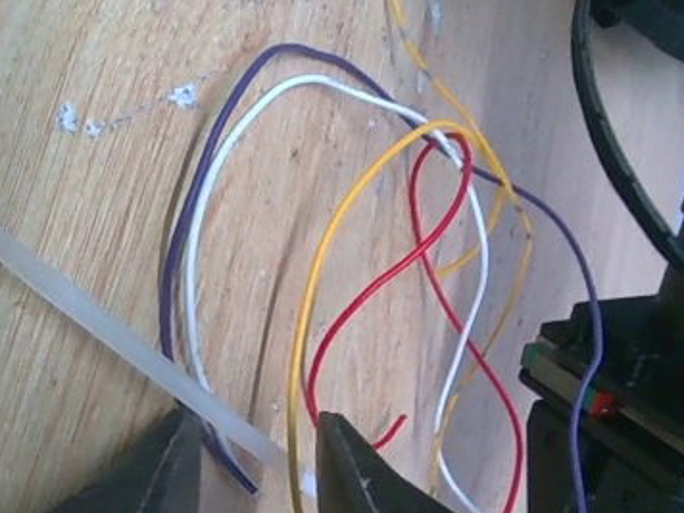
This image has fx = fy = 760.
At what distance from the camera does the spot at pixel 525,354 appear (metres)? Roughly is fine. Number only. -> 0.22
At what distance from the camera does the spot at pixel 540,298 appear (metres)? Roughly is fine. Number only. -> 0.36
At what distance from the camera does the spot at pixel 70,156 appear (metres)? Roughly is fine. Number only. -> 0.13
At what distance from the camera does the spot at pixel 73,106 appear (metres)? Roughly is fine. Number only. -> 0.13
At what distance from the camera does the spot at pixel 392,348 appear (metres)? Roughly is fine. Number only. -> 0.23
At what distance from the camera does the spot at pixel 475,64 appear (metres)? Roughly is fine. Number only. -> 0.28
